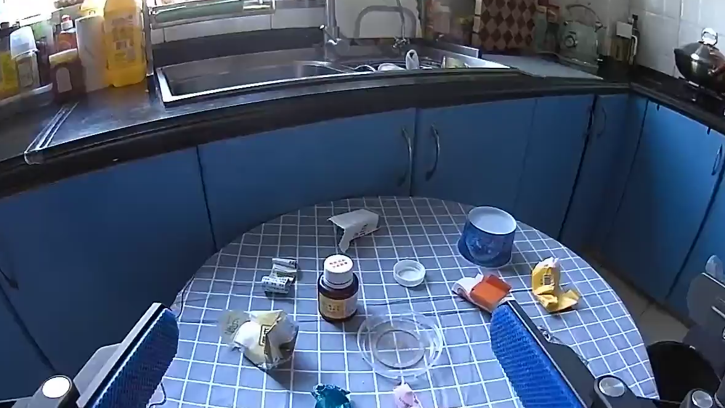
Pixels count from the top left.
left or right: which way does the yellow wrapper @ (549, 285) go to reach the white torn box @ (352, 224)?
Left
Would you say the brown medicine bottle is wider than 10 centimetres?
No
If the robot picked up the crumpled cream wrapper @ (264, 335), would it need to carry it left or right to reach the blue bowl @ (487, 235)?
Right
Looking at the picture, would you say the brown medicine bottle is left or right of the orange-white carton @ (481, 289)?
Left
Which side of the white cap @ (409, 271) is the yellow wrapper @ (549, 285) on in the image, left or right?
Right
